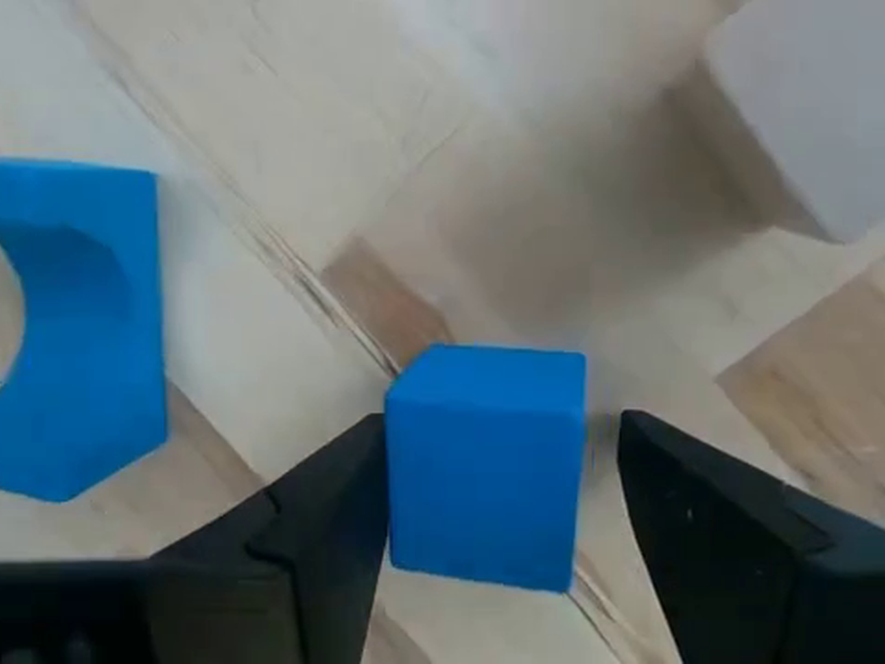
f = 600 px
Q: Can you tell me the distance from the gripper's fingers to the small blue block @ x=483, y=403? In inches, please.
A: Approximately 0.9 inches.
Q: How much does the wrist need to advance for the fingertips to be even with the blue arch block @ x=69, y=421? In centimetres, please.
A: The blue arch block @ x=69, y=421: 0.8 centimetres.
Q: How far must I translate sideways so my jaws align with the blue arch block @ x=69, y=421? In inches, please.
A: Best guess: 3.4 inches left.
